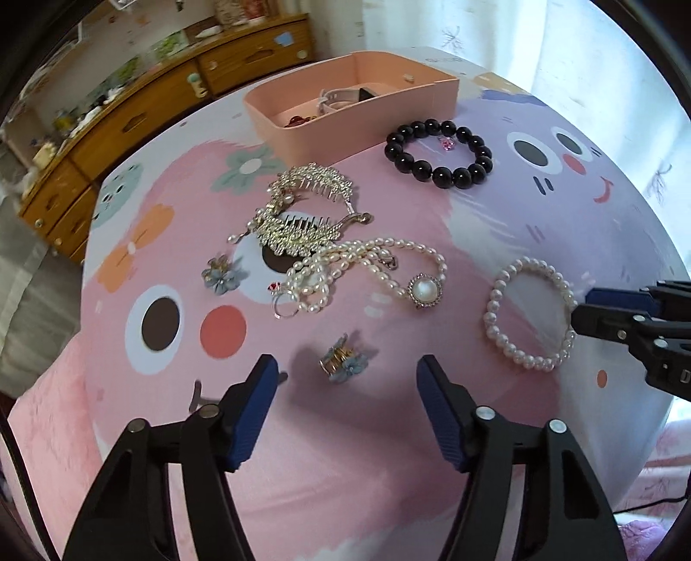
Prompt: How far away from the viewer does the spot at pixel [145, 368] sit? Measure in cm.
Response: 14.5 cm

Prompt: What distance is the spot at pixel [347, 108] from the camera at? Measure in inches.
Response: 6.1 in

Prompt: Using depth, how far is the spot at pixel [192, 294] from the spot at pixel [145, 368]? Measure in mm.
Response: 67 mm

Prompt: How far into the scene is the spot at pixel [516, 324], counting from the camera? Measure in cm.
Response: 13.1 cm

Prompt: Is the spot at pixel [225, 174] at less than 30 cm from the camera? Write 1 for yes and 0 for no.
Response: 1

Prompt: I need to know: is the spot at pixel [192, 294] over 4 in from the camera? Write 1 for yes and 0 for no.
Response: 1

